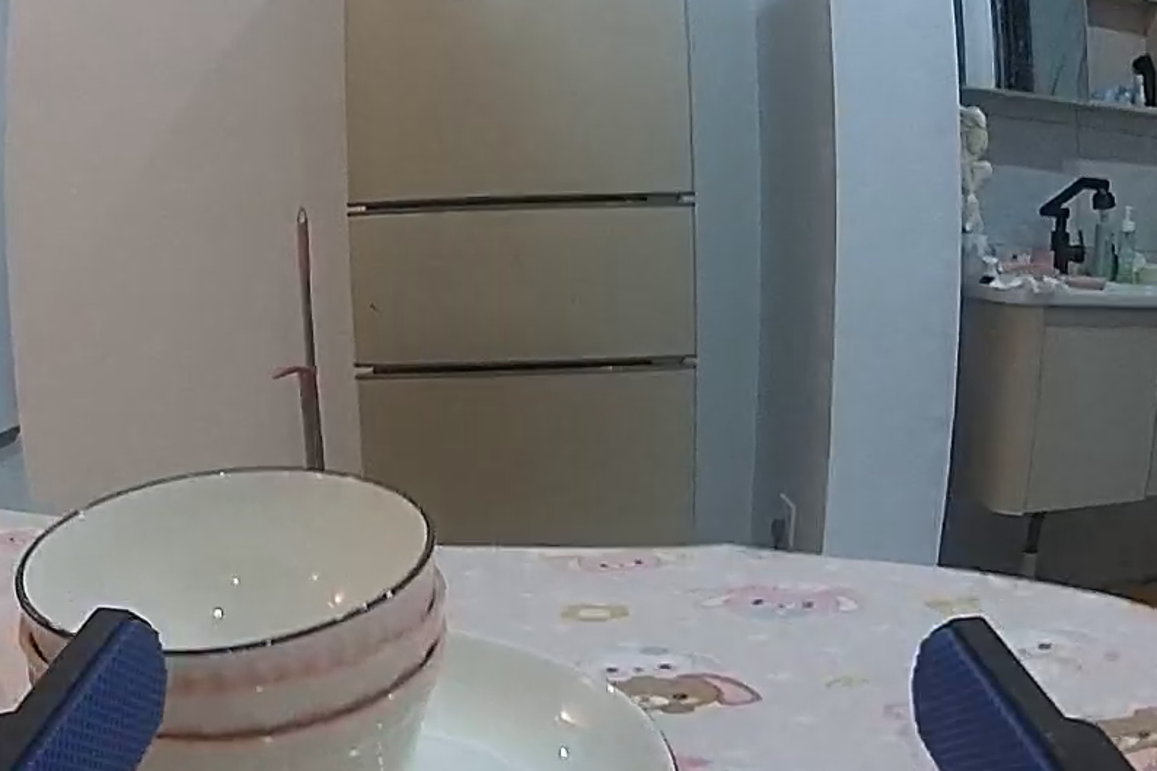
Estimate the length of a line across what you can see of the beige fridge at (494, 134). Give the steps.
Real size: about 50.9 cm
Endpoints: (348, 138), (689, 129)
Apparent size = sqrt((689 - 348)^2 + (138 - 129)^2) = 341 px
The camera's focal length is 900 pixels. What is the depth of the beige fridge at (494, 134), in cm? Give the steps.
Distance from the camera = focal length * real size / apparent size = 900 * 50.9 / 341 = 134.3 cm
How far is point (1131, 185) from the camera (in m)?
1.801
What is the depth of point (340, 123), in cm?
176.0
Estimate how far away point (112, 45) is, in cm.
173.4
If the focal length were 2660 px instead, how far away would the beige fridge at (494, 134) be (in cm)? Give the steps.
Distance from the camera = focal length * real size / apparent size = 2660 * 50.9 / 341 = 397.0 cm
